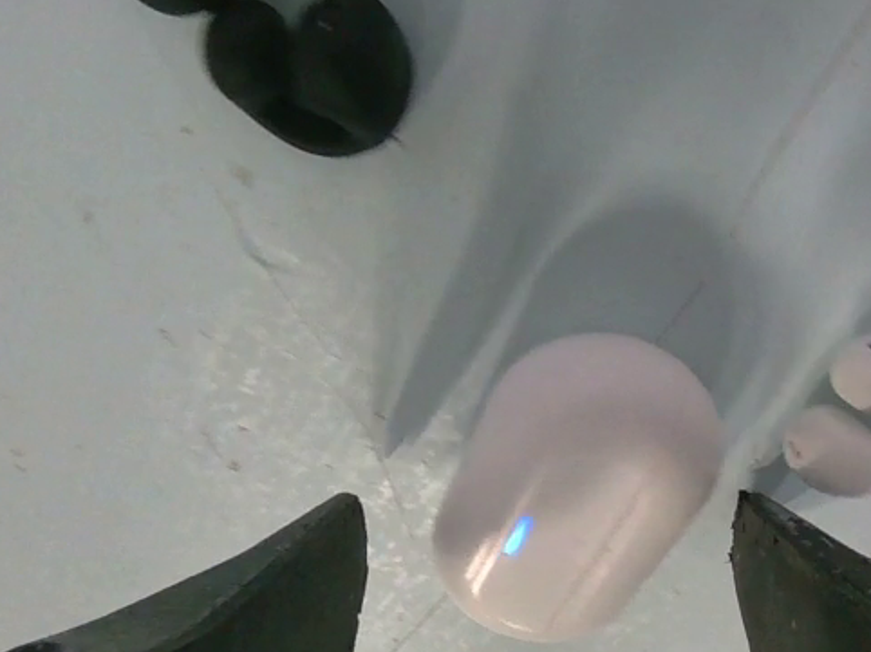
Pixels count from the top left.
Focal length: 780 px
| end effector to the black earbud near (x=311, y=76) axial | 1.4 cm |
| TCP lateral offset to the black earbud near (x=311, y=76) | 3.0 cm to the left |
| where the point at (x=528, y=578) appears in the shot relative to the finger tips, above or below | Below |
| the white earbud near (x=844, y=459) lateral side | Right |
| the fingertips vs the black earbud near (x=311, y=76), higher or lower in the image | Lower |
